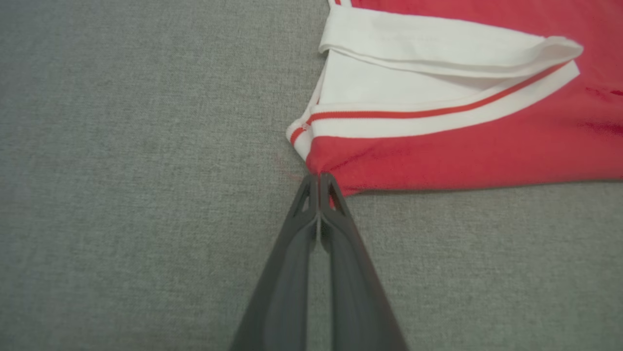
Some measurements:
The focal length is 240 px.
Give the depth of the surface at (x=325, y=79) relative to the camera. Answer in inches. Answer in a sentence. The surface at (x=325, y=79) appears at a camera distance of 5.3 in.
Camera distance of the white sleeve @ (x=413, y=87)? Answer in inches. Answer in a sentence. The camera sees the white sleeve @ (x=413, y=87) at a depth of 5.4 in.
Please compare the surface at (x=130, y=247) and the surface at (x=399, y=36) and say which is nearer to the camera. Answer in a sentence. Out of the surface at (x=130, y=247) and the surface at (x=399, y=36), closest to the camera is the surface at (x=130, y=247).
What distance is there between the white sleeve @ (x=413, y=87) and the surface at (x=291, y=141)? Answer in inches. Answer in a sentence. The distance of the white sleeve @ (x=413, y=87) from the surface at (x=291, y=141) is about 3.1 in.
How far is the surface at (x=540, y=260) from where the picture was taken? Answer in inches. Answer in a sentence. The camera depth at the surface at (x=540, y=260) is 4.5 in.
How far away from the viewer does the surface at (x=498, y=256) sit? Answer in inches. Answer in a sentence. From the viewpoint of this photo, the surface at (x=498, y=256) is 4.5 in away.
Compute the depth of the surface at (x=284, y=77) in camera coordinates. Answer in inches. Answer in a sentence. The surface at (x=284, y=77) sits 5.5 in from the camera.
How far is the surface at (x=291, y=141) from where the picture was taken? Answer in inches. Answer in a sentence. The distance from the camera to the surface at (x=291, y=141) is 4.9 in.
